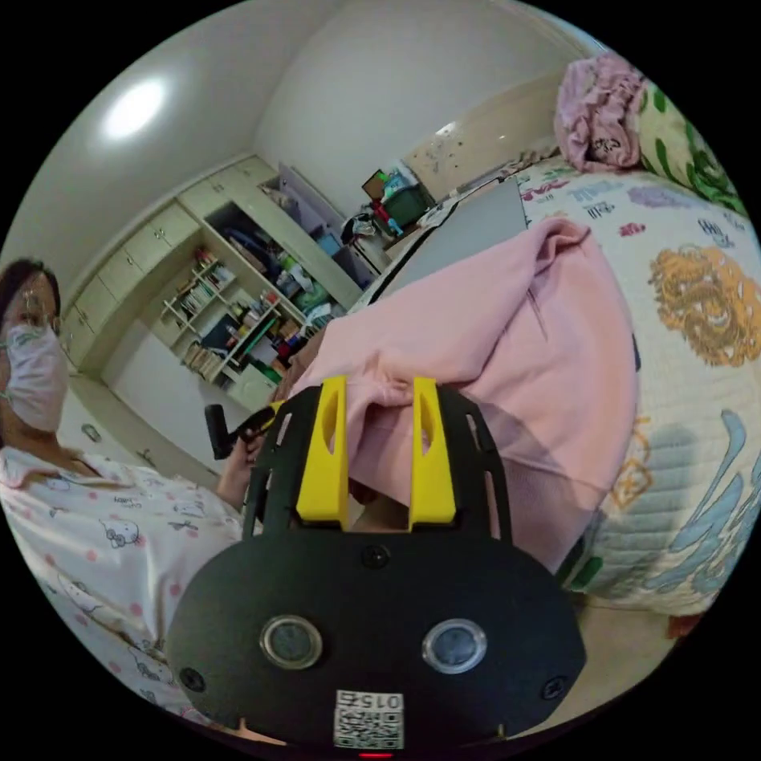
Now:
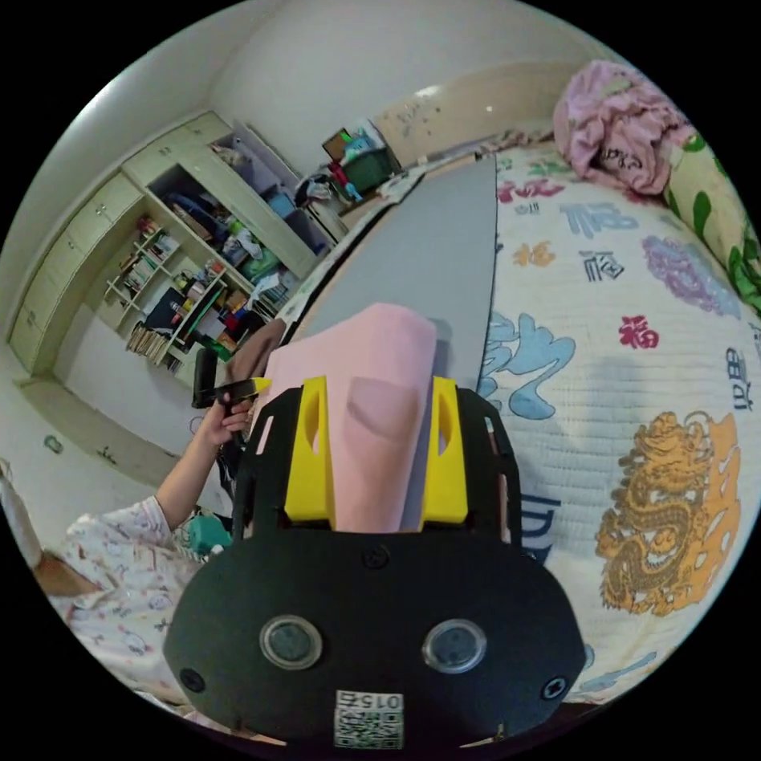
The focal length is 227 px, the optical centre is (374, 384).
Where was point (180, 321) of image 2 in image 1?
[235, 344]
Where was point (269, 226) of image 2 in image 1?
[319, 263]
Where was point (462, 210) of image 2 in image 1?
[495, 213]
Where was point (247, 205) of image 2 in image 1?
[298, 243]
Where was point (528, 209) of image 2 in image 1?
[545, 199]
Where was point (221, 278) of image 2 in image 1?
[275, 308]
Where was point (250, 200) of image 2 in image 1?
[300, 238]
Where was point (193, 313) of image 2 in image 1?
[247, 338]
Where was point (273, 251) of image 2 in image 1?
[323, 286]
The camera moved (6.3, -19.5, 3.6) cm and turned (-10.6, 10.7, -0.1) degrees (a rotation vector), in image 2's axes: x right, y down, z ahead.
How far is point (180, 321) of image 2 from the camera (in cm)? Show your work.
Match in image 1: (235, 344)
Lens distortion: too large to triangulate
Depth by eye ≈ 188.8 cm
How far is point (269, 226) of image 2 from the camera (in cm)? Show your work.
Match in image 1: (319, 263)
Lens distortion: too large to triangulate
Depth by eye ≈ 219.6 cm
